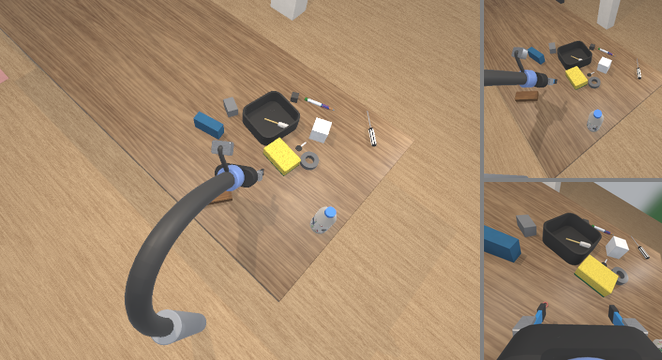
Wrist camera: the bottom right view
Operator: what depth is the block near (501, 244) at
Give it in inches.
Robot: Estimated at 8.6 in.
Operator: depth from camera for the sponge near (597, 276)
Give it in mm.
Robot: I'd estimate 278 mm.
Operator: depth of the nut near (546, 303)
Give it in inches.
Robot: 9.1 in from the camera.
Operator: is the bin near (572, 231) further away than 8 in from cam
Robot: Yes
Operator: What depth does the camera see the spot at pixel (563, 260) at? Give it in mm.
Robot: 320 mm, roughly.
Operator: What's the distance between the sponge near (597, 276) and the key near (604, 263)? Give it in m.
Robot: 0.115 m
